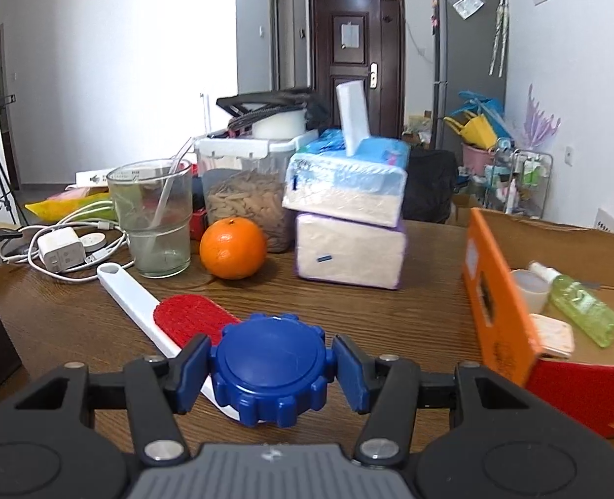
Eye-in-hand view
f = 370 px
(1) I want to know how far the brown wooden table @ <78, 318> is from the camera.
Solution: 28.3 centimetres
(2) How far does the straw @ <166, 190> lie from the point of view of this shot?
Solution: 32.3 centimetres
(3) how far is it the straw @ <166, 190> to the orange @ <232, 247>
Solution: 8.2 centimetres
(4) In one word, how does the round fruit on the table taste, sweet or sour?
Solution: Unknown; a photo can't show that.
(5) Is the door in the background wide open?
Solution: No, it's closed.
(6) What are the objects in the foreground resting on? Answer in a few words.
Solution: A brown wooden table.
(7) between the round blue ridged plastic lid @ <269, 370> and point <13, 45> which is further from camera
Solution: Point <13, 45>
